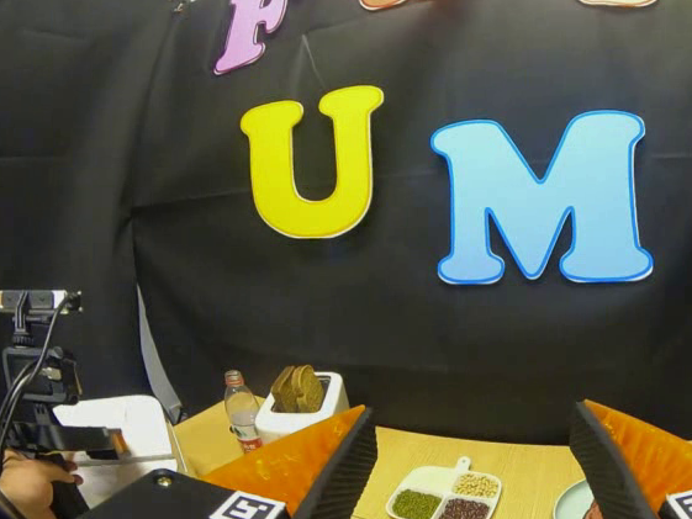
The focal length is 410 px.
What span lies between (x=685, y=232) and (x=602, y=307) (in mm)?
188

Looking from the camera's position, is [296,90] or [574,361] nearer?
[574,361]

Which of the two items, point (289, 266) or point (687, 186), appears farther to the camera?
point (289, 266)

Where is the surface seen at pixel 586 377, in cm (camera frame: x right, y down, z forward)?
(36.4, 22.2, 51.4)

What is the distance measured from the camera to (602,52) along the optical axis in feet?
1.508

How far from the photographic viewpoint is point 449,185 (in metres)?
0.600

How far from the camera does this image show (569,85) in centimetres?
49.5

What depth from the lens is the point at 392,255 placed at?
655 mm

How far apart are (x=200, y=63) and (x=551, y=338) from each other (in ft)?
3.317

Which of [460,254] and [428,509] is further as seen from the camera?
[460,254]

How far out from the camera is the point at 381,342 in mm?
679

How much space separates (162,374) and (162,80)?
82.9 cm

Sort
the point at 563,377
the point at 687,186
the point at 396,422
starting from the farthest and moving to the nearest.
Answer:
the point at 396,422 > the point at 563,377 > the point at 687,186

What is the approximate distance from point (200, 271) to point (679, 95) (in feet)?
3.364

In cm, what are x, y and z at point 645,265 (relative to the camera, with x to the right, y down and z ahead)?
(43.1, 1.4, 45.5)

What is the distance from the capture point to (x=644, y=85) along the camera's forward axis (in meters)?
0.431

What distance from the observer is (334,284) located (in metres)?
0.715

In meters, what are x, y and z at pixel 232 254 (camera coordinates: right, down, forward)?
(-0.248, -0.010, 0.835)

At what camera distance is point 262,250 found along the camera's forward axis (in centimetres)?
79.4

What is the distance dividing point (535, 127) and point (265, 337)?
0.678 m

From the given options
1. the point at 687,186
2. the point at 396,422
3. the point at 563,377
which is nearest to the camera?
the point at 687,186

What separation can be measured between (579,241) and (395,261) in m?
0.299

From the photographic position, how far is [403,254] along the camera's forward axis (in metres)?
0.646
